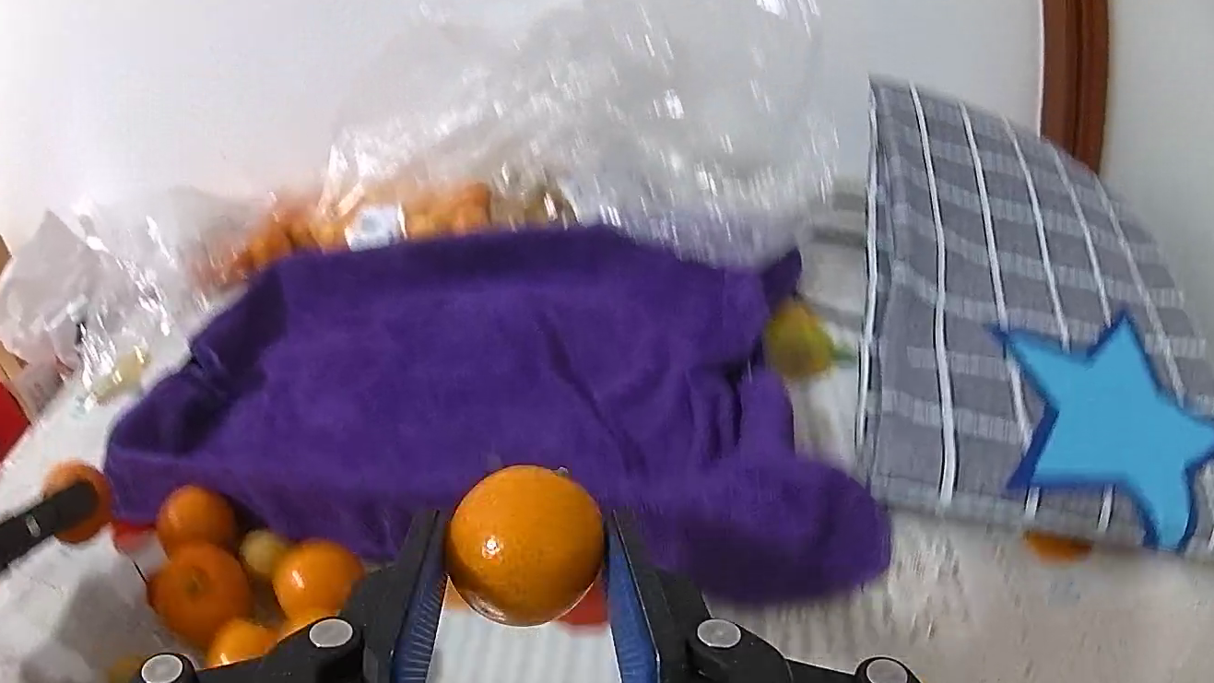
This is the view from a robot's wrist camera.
Q: open gripper how much for the small orange @ [525, 537]?
A) 16 mm
B) 111 mm
C) 58 mm
D) 30 mm
A: D
